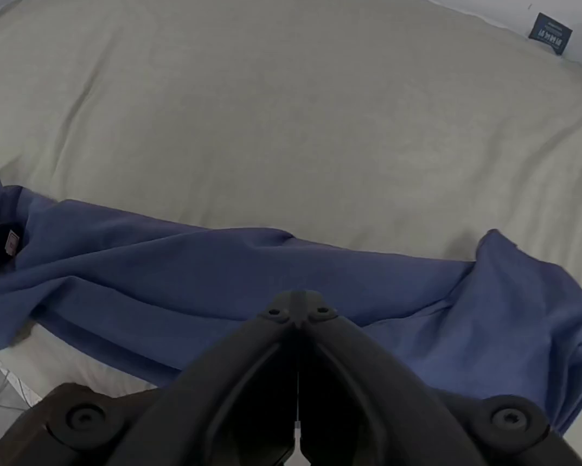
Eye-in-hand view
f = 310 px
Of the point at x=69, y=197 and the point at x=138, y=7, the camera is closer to the point at x=69, y=197.
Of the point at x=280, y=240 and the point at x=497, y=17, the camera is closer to the point at x=280, y=240.
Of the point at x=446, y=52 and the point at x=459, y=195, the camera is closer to the point at x=459, y=195.
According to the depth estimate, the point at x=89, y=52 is 0.357 metres from the camera.
